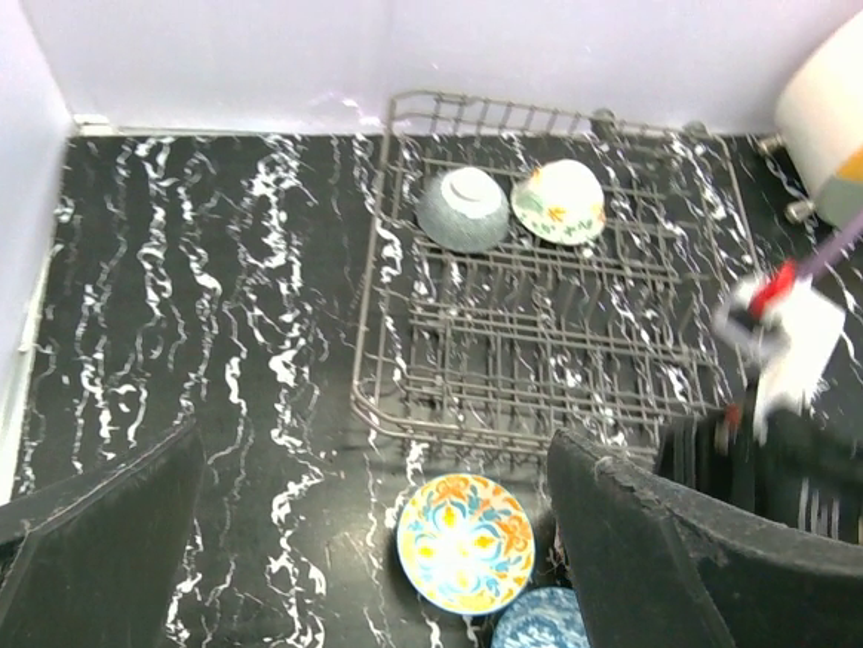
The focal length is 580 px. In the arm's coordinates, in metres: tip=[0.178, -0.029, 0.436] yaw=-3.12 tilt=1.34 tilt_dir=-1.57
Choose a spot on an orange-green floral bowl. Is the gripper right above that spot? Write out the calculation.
Orange-green floral bowl: at (466, 533)
Going straight down, the gripper lands at: (323, 592)
Gap right in the image ≈ 0.132 m
Gap up in the image ≈ 0.055 m
Image right, in the arm's axes = (cos(yaw), sin(yaw)) = (cos(-3.12), sin(-3.12)) = (-1.000, -0.022)
Image up, in the arm's axes = (-sin(yaw), cos(yaw)) = (0.022, -1.000)
Move = gap right × image right + gap up × image up = 0.132 × (-1.000, -0.022) + 0.055 × (0.022, -1.000) = (-0.131, -0.058) m
Goal = tip + move = (0.178, -0.029) + (-0.131, -0.058) = (0.047, -0.087) m
Distance to move = √((-0.131)² + (-0.058)²) = 0.143 m
Lined up (within 0.02 m)? 0.143 ≥ 0.02, so no
